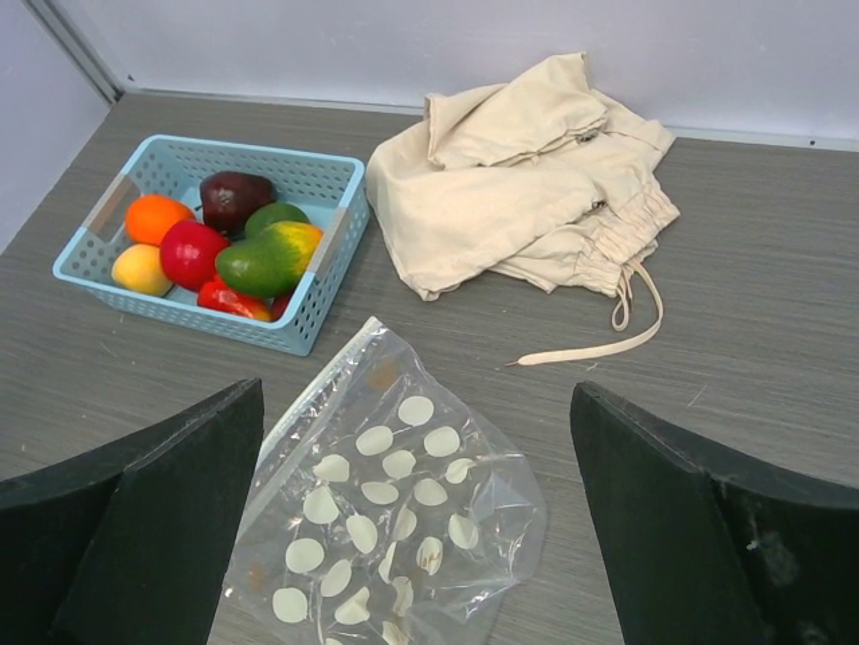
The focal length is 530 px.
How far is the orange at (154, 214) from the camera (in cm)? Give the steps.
Physical size ≈ 6.4 cm
Edge pixels: (129, 236), (173, 200)
Size in pixels = √((173 - 129)² + (236 - 200)²) = 57 px
Distance = focal length × physical size / size in pixels = 530 × 6.4 / 57 = 59.5 cm
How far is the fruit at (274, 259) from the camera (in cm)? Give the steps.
Physical size ≈ 10.5 cm
Edge pixels: (228, 285), (322, 234)
Size in pixels = √((322 - 228)² + (285 - 234)²) = 107 px
Distance = focal length × physical size / size in pixels = 530 × 10.5 / 107 = 52.0 cm
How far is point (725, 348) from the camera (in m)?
0.48
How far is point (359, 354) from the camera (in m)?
0.47
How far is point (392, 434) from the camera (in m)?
0.43
